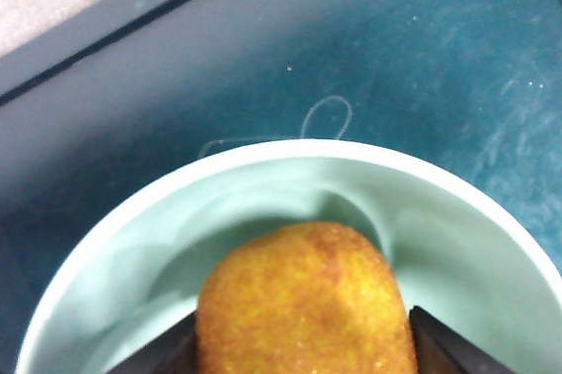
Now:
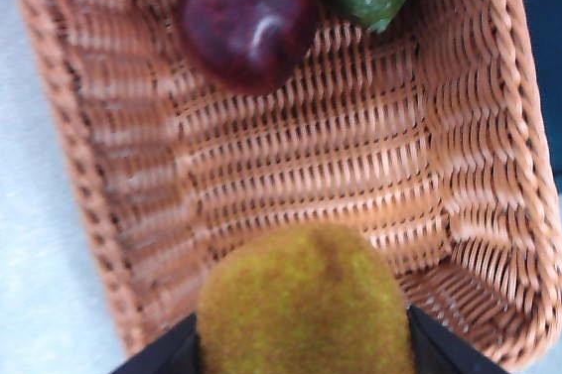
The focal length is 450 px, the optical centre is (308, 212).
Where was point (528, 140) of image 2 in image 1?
out of view
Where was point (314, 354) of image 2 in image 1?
moved
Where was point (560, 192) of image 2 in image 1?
out of view
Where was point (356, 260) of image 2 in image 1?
moved
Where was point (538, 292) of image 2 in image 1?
out of view
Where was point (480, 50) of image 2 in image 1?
out of view
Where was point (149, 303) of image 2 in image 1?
out of view
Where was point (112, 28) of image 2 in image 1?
out of view
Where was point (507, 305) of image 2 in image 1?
out of view
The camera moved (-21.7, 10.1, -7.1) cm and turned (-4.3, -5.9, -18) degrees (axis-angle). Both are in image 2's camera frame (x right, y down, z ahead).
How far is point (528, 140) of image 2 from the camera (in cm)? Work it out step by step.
Match in image 1: out of view, so can't triangulate
Depth by eye ≈ 18.2 cm
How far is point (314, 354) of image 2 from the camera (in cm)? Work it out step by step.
Match in image 1: it moved, so can't triangulate
Depth by eye ≈ 9.8 cm
